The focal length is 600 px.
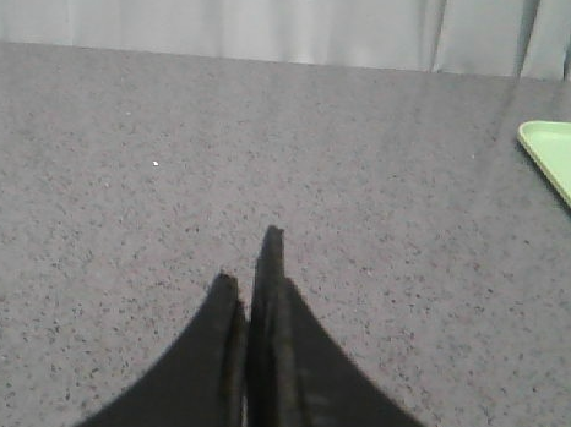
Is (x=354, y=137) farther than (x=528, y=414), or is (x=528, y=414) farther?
(x=354, y=137)

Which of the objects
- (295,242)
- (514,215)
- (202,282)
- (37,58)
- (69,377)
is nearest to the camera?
(69,377)

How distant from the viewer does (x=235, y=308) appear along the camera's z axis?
111mm

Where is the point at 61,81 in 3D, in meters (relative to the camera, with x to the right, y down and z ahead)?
(-0.238, -0.141, 0.626)

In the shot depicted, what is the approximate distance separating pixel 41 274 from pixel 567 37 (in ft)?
2.172

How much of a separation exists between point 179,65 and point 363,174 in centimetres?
30.2

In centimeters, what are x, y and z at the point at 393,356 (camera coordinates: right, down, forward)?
(5.9, 7.8, 33.7)

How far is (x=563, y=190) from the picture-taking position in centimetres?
48.8

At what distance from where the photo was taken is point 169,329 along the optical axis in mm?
337

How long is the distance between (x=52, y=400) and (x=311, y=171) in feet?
0.927

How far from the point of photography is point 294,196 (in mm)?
469

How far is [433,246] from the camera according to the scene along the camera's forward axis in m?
0.428

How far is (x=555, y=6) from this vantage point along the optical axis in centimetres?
71.0

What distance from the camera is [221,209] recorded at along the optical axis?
443mm

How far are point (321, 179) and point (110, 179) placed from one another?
0.556 feet

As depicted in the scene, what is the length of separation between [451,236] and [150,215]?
217 mm

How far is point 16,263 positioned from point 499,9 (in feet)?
1.971

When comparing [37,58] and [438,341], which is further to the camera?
[37,58]

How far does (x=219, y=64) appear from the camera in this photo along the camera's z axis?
0.713m

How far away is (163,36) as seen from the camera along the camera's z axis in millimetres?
720

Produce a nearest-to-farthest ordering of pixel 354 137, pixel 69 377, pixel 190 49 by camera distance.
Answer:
pixel 69 377
pixel 354 137
pixel 190 49

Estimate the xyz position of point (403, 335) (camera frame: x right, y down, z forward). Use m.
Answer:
(0.067, 0.070, 0.351)

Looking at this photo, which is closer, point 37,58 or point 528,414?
point 528,414
